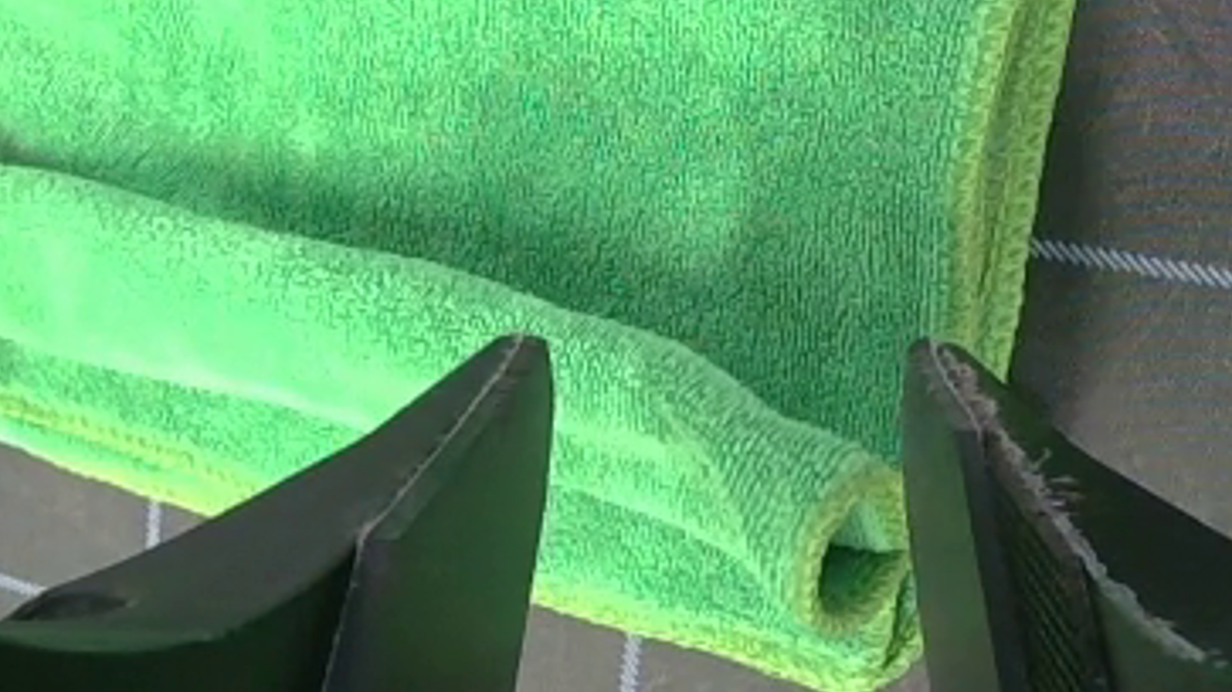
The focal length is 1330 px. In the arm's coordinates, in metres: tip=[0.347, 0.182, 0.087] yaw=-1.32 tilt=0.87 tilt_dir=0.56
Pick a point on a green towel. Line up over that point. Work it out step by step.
Green towel: at (140, 117)
Going straight down, the gripper lands at: (851, 316)
Gap right in the picture ≈ -0.137 m
Gap up in the picture ≈ 0.031 m
Picture right, in the arm's axes = (cos(yaw), sin(yaw)) = (cos(-1.32), sin(-1.32)) = (0.248, -0.969)
Picture up, in the arm's axes = (-sin(yaw), cos(yaw)) = (0.969, 0.248)
Move = gap right · picture right + gap up · picture up = -0.137 · (0.248, -0.969) + 0.031 · (0.969, 0.248) = (-0.004, 0.140) m
Goal = tip + move = (0.347, 0.182) + (-0.004, 0.140) = (0.343, 0.322) m
Length of the move = √((-0.004)² + 0.140²) = 0.140 m
Already lined up (within 0.02 m)? 0.140 ≥ 0.02, so no
